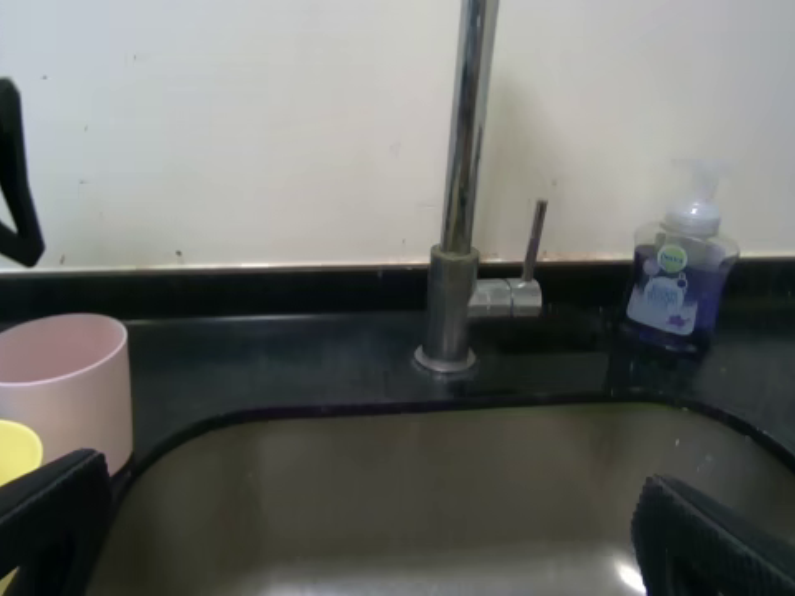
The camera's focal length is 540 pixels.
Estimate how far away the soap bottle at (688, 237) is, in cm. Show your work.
True size ≈ 16.0 cm
Opposite edges: (654, 344), (713, 163)
Size in pixels = sqrt((713 - 654)^2 + (344 - 163)^2) = 190 px
Depth = focal length * true size / size in pixels = 540 * 16.0 / 190 = 45.5 cm
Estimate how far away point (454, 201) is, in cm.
38.8
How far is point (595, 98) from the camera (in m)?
0.47
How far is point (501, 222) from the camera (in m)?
0.50
